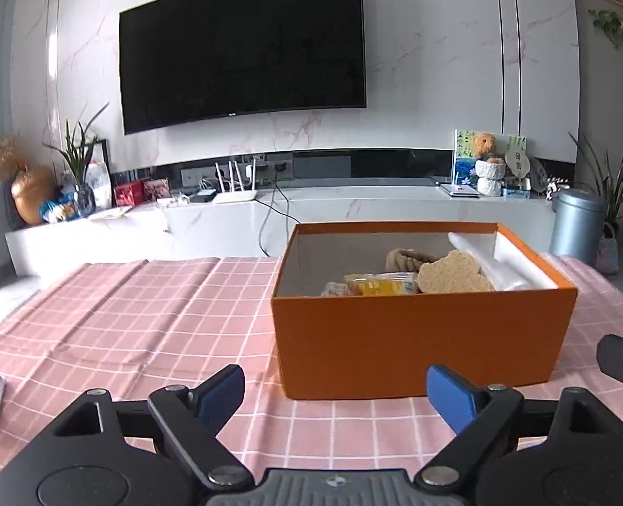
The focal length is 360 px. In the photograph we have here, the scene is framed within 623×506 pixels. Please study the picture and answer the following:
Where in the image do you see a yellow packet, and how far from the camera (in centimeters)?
(382, 284), 39.9 centimeters

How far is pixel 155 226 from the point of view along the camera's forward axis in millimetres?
1643

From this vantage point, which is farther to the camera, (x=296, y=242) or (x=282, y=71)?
(x=282, y=71)

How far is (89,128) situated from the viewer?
1.739m

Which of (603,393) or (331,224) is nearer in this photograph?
(603,393)

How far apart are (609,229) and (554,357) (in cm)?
161.8

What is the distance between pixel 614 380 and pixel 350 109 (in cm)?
157.1

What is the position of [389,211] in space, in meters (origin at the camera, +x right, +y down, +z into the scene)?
(0.335, -0.182, 1.529)

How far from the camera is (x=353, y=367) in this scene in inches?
12.44

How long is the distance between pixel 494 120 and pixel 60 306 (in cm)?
185.4

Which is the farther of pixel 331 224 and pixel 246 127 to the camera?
pixel 246 127

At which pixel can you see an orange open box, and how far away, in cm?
(411,343), 30.3 cm

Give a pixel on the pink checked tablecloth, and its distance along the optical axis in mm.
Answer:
(140, 319), 501 mm

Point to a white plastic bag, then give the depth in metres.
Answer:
(488, 261), 0.373 metres

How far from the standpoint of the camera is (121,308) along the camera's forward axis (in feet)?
1.749

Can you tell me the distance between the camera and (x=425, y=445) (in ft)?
0.885

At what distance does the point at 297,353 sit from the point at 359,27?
1533 millimetres

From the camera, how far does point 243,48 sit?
1.450 metres

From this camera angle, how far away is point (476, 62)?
1.447 metres

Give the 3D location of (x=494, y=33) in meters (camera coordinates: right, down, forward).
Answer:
(0.869, -1.112, 1.371)

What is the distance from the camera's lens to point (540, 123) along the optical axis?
59.41 inches
